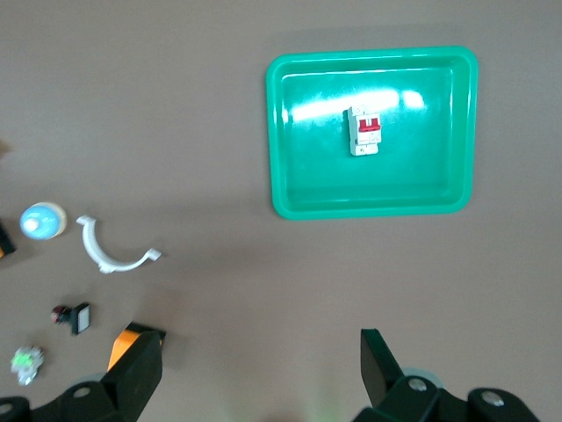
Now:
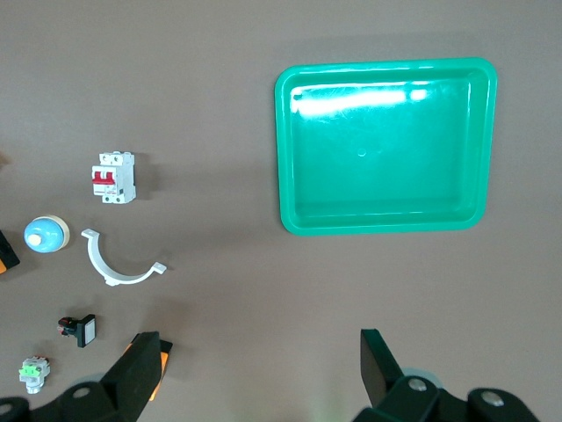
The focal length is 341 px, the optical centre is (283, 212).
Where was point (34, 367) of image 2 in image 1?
[27, 357]
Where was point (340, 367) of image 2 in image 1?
[333, 355]
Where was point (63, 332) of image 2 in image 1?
[57, 321]
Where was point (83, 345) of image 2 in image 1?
[77, 333]
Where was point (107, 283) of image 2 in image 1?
[102, 270]
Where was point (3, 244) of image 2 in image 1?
[1, 231]
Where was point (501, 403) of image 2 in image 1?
on the gripper
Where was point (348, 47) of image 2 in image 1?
[335, 38]
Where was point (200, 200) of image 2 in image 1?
[194, 186]
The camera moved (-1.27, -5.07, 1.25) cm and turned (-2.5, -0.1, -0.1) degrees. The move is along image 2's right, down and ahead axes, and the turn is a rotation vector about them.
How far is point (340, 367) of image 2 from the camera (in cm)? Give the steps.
Match in image 1: (333, 355)
Lens distortion: small
Without the rotation = (333, 355) rotated by (2.5, 0.1, 0.1) degrees = (333, 338)
Disparity in y = 338 - 367 = -29 px
Pixels from centre = 338 - 212 = 126 px
Depth = (focal length × move down - pixels from centre × move ahead) / disparity = (341 × (-5.07) - 126 × 1.25) / (-29) = (-1728.87 - 157.5) / (-29) = -1886.37 / (-29) = 65.0 cm
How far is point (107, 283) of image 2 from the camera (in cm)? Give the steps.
Match in image 1: (102, 270)
Lens distortion: small
Without the rotation = (102, 270) rotated by (2.5, 0.1, 0.1) degrees = (104, 254)
Disparity in y = 254 - 283 = -29 px
Pixels from centre = 254 - 212 = 42 px
Depth = (focal length × move down - pixels from centre × move ahead) / disparity = (341 × (-5.07) - 42 × 1.25) / (-29) = (-1728.87 - 52.5) / (-29) = -1781.37 / (-29) = 61.4 cm
